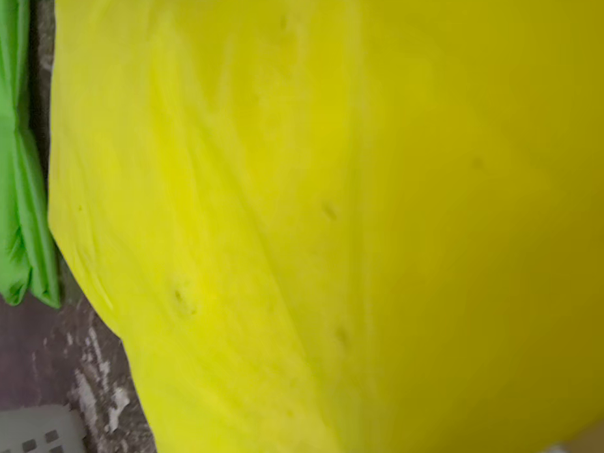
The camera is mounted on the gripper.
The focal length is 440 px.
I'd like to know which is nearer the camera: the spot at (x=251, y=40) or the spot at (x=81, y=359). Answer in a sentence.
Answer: The nearer to the camera, of the spot at (x=251, y=40) and the spot at (x=81, y=359), is the spot at (x=251, y=40).
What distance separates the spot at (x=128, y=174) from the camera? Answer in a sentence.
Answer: The distance between the camera and the spot at (x=128, y=174) comes out to 0.161 metres.
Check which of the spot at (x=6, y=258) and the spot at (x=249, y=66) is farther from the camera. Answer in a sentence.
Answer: Of the spot at (x=6, y=258) and the spot at (x=249, y=66), the camera is farther from the spot at (x=6, y=258).
